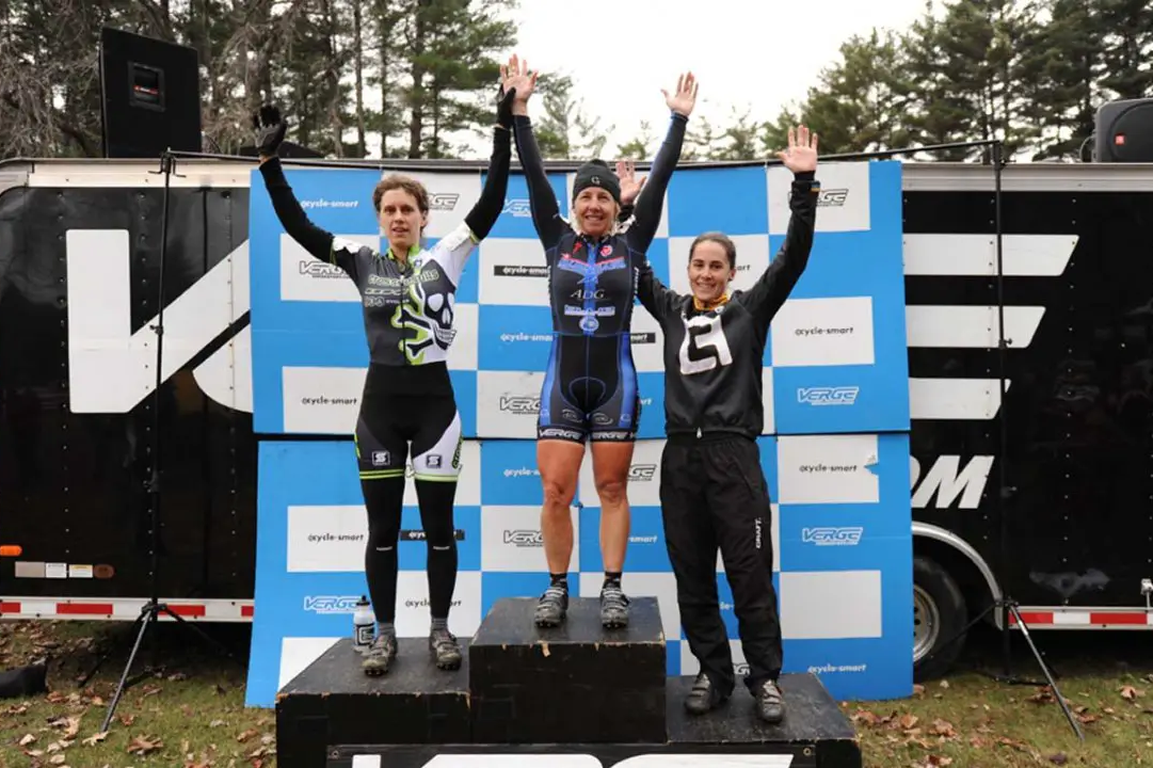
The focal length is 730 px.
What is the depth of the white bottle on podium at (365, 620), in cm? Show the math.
Endpoints: (363, 595), (364, 652)
Actual size ≈ 24.6 cm
Size in pixels = √((364 - 363)² + (652 - 595)²) = 57 px
Depth = focal length × actual size / size in pixels = 730 × 24.6 / 57 = 315.1 cm
